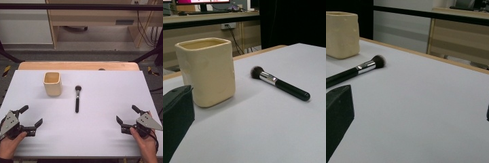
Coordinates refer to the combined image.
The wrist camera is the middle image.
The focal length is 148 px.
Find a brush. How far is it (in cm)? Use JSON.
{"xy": [279, 83], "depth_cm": 31.9}
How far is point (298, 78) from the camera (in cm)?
37.0
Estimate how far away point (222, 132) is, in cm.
21.8
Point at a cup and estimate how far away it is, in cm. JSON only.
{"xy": [206, 70], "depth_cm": 24.1}
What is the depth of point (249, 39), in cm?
181.4
